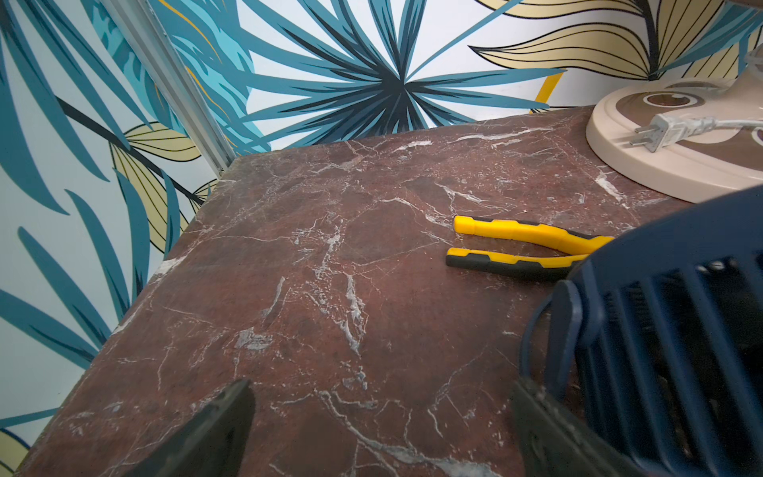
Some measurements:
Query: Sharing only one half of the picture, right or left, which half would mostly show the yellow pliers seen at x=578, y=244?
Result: right
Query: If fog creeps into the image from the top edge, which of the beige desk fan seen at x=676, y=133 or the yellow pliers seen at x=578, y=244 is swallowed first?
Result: the beige desk fan
